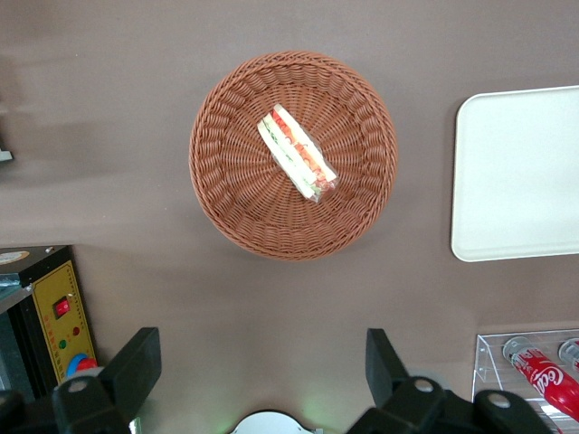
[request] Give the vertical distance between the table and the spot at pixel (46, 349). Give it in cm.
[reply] It's 11.7 centimeters up.
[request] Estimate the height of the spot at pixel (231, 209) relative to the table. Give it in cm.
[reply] It's 2.7 centimeters up.
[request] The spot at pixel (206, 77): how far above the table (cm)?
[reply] Its height is 0.0 centimeters.
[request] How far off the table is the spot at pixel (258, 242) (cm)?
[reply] It's 4.4 centimeters up.
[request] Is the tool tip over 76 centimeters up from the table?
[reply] No
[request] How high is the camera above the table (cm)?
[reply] It's 55.0 centimeters up.
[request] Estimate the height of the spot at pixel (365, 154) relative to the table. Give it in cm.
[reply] It's 1.8 centimeters up.
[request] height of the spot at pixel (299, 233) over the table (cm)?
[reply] It's 2.4 centimeters up.
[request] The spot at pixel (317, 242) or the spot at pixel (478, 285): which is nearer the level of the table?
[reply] The spot at pixel (478, 285) is lower.
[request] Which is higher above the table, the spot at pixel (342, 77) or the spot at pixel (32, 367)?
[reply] The spot at pixel (32, 367) is higher.
